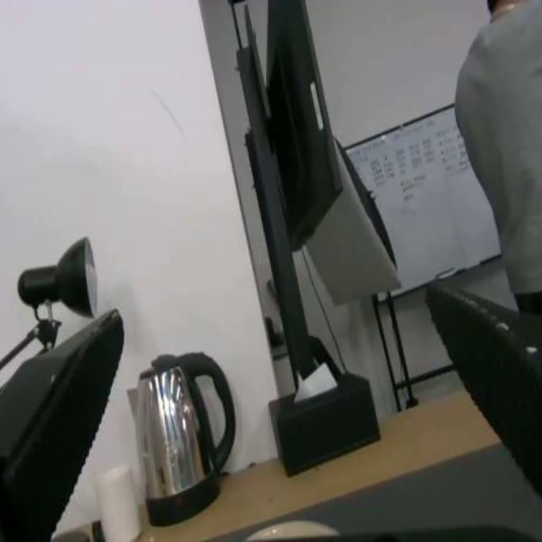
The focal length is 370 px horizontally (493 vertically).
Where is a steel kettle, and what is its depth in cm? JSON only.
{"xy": [181, 460], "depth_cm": 69.1}
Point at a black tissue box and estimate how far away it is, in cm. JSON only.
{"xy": [321, 427], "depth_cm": 72.4}
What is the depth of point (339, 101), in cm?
304.6
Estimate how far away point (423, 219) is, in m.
2.676
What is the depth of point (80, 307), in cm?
65.8
